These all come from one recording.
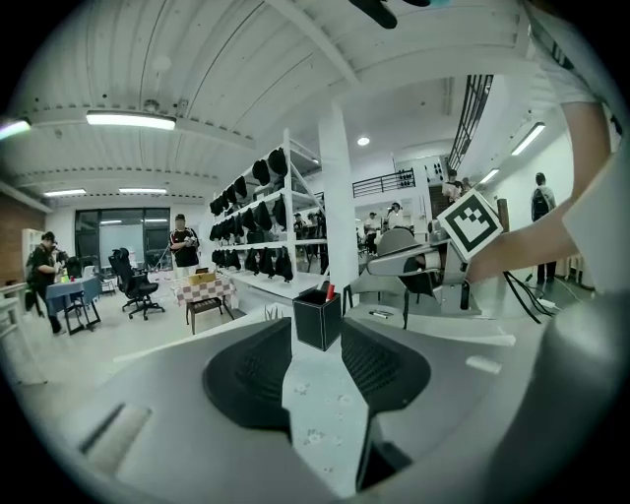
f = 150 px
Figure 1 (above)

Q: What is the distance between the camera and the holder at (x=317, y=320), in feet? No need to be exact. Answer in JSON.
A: {"answer_ft": 1}
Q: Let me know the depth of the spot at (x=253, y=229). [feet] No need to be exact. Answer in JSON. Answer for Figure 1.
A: {"answer_ft": 5}
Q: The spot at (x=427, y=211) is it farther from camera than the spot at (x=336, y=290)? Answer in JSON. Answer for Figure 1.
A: {"answer": true}
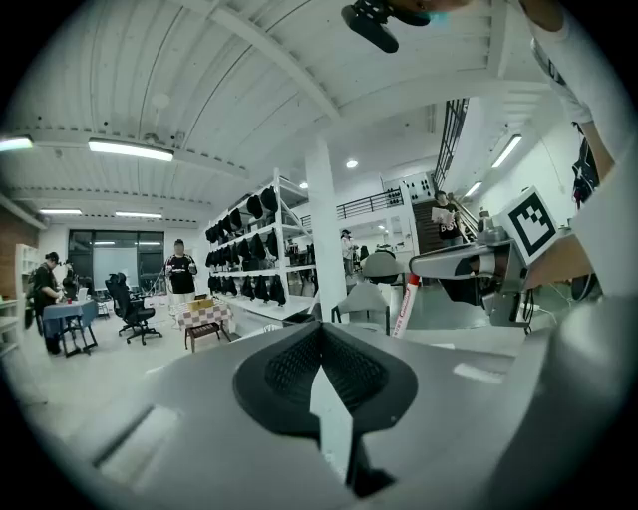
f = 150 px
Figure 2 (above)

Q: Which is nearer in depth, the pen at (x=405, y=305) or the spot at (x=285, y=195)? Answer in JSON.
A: {"answer": "pen at (x=405, y=305)"}
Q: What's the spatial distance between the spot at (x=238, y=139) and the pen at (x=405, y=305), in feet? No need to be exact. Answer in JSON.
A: {"answer_ft": 8}
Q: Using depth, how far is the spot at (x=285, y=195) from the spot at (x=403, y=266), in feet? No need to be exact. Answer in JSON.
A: {"answer_ft": 5}
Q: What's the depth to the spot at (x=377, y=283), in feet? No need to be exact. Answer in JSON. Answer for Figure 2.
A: {"answer_ft": 6}
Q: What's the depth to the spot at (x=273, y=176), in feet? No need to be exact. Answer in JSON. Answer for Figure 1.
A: {"answer_ft": 4}
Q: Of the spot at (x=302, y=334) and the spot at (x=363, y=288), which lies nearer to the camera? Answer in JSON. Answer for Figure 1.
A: {"answer": "spot at (x=302, y=334)"}
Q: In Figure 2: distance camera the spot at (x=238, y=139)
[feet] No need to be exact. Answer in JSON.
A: {"answer_ft": 5}
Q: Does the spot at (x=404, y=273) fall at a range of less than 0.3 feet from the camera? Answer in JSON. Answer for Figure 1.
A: {"answer": false}
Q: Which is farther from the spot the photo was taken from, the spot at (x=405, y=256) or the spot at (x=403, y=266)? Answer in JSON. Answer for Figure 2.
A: {"answer": "spot at (x=405, y=256)"}
